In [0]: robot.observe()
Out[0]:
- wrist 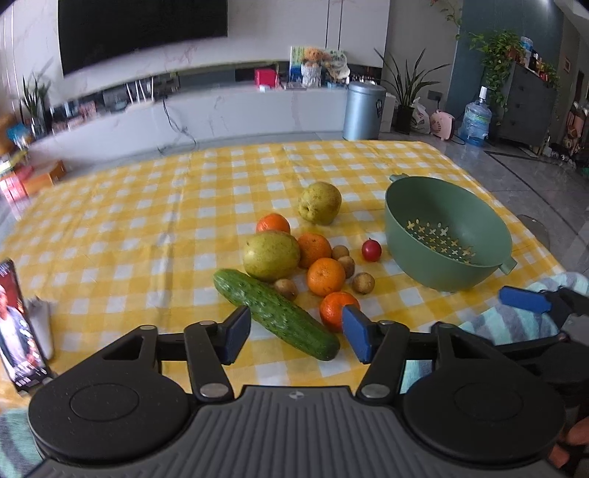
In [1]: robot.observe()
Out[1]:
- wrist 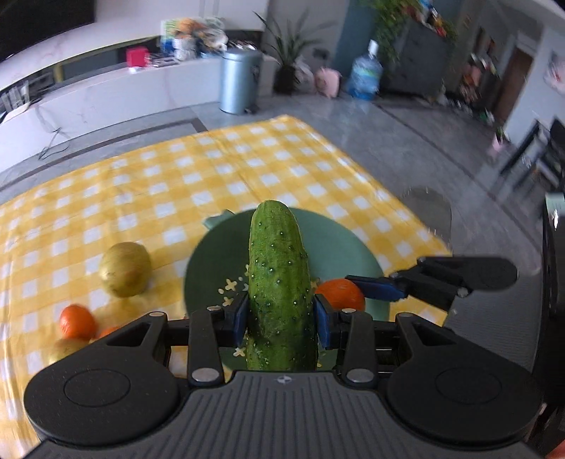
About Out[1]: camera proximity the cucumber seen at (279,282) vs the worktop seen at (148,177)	cucumber
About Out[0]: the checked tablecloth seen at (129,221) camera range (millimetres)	410
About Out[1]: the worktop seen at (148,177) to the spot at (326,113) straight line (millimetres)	1615
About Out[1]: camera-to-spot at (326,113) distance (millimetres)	1720
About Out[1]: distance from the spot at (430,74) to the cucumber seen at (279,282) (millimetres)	3397
